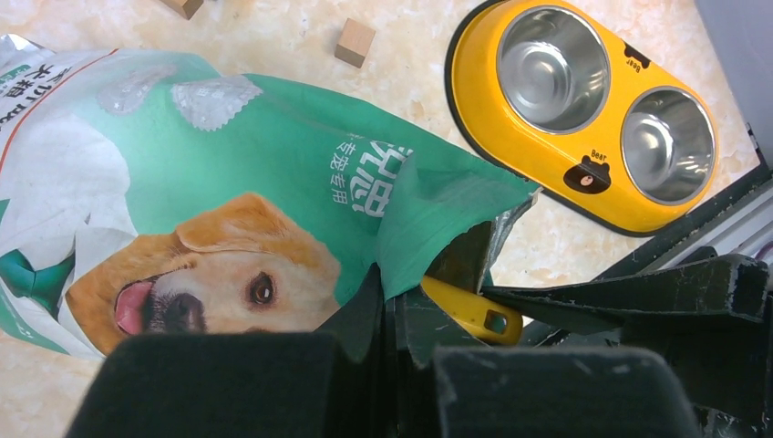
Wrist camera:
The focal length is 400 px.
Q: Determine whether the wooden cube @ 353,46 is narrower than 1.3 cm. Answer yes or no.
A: No.
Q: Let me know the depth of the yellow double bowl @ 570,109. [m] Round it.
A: ~0.46 m.
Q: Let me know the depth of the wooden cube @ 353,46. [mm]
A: ~385 mm.
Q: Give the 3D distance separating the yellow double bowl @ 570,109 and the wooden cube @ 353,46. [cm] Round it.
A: ~26 cm.
